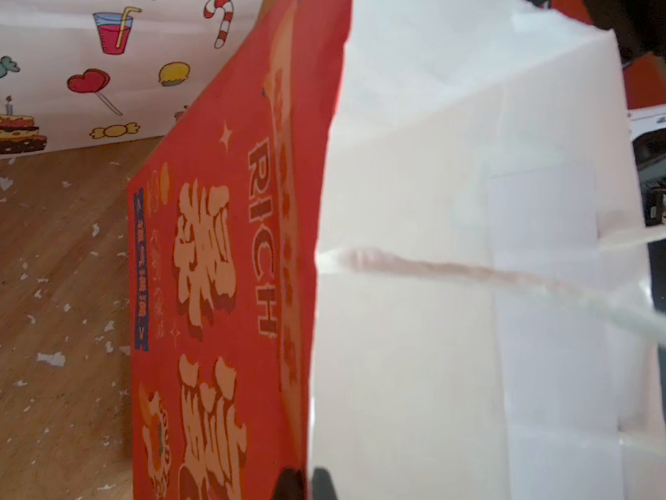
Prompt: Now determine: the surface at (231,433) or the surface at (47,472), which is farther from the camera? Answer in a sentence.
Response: When the surface at (231,433) and the surface at (47,472) are compared by camera distance, the farther is the surface at (47,472).

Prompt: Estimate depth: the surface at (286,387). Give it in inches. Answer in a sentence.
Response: The range from the camera to the surface at (286,387) is 4.1 inches.

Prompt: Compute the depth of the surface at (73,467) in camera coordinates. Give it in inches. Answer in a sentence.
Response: The z-distance from the camera to the surface at (73,467) is 11.5 inches.

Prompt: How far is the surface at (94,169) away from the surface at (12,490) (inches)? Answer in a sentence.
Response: distance from the surface at (94,169) to the surface at (12,490) is roughly 9.4 inches

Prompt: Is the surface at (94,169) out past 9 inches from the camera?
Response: Yes.

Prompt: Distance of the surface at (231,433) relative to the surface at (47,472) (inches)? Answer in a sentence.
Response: Measured in 3D, the distance from the surface at (47,472) to the surface at (231,433) is 9.6 inches.

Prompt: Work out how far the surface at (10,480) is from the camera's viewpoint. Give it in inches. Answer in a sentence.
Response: The surface at (10,480) sits 10.8 inches from the camera.

